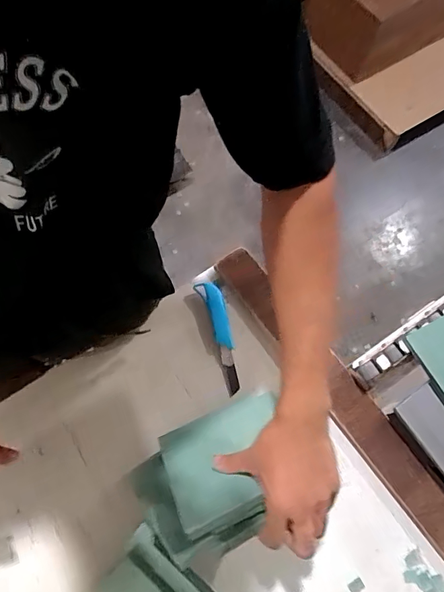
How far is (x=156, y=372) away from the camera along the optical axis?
711mm

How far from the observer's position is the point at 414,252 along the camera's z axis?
5.928 ft

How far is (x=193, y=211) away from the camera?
184.6 cm

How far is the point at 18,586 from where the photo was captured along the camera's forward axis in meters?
0.591

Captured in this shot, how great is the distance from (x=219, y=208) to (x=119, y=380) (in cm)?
128.6

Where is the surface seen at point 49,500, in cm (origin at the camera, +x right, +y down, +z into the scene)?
(-26.1, 30.9, 63.5)

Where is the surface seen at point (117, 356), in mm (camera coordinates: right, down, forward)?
(-179, 103, 718)

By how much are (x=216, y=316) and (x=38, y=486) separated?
38.5 cm

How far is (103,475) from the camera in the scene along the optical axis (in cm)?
64.9

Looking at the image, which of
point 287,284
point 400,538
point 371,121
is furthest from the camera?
point 371,121

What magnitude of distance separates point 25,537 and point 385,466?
0.554 meters

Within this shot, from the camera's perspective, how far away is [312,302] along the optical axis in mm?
447

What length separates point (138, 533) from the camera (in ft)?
1.697

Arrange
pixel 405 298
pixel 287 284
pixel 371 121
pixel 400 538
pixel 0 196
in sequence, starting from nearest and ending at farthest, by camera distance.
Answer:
1. pixel 0 196
2. pixel 287 284
3. pixel 400 538
4. pixel 405 298
5. pixel 371 121

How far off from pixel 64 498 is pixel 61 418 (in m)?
0.119

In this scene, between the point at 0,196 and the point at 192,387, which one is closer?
the point at 0,196

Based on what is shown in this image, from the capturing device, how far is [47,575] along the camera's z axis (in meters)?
0.595

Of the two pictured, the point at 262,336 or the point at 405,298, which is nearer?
the point at 262,336

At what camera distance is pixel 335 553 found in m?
0.617

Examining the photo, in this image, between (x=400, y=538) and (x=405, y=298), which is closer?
(x=400, y=538)

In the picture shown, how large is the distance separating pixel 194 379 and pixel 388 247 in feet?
4.670

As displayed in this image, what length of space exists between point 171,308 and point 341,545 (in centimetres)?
45.6

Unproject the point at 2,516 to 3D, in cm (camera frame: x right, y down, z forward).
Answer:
(-32.6, 32.8, 62.2)
